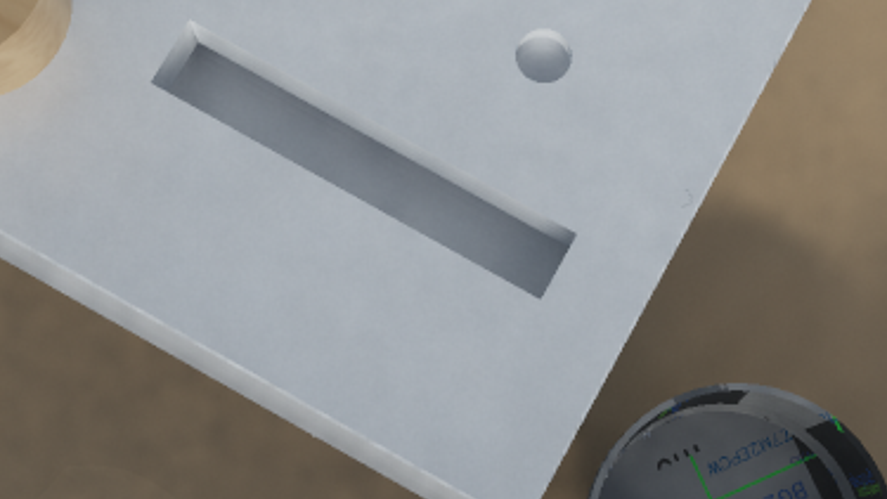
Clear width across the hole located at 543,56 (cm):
0.9 cm
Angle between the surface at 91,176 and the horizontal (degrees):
0 degrees
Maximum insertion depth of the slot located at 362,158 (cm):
1.2 cm
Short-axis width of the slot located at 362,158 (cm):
1.2 cm
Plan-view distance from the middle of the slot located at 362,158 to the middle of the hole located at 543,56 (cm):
3.2 cm
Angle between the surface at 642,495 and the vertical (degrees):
90 degrees
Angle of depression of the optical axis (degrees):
80 degrees
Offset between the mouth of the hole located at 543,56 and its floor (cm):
0.4 cm
